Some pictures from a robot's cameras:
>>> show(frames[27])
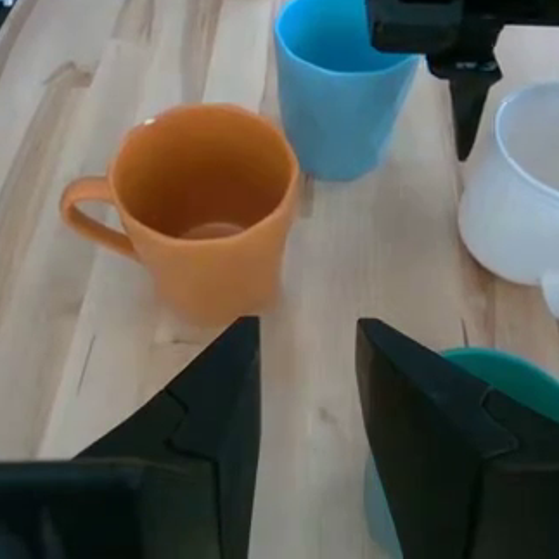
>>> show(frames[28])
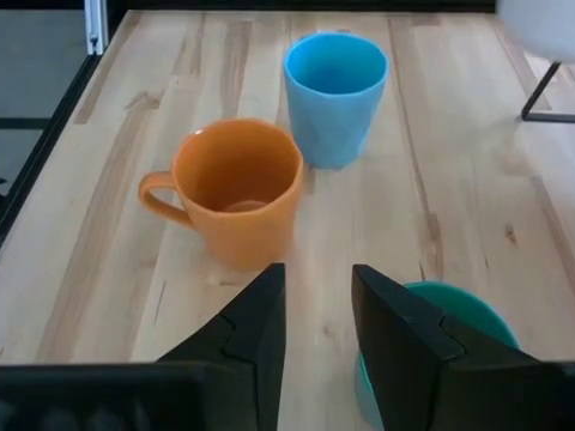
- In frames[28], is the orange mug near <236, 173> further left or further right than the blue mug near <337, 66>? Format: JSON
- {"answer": "left"}
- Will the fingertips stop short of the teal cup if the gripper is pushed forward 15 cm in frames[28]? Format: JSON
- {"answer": false}
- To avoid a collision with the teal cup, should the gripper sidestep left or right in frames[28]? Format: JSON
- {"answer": "left"}
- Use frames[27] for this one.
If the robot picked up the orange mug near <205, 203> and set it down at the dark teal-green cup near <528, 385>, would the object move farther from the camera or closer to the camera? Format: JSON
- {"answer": "closer"}
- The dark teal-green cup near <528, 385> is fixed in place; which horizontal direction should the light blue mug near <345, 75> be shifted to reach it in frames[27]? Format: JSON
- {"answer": "right"}
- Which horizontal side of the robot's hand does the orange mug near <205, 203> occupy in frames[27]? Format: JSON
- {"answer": "left"}
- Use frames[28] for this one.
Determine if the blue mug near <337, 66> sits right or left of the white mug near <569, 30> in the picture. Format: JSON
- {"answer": "left"}
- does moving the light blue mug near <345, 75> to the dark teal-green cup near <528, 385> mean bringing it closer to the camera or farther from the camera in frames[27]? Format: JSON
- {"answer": "closer"}
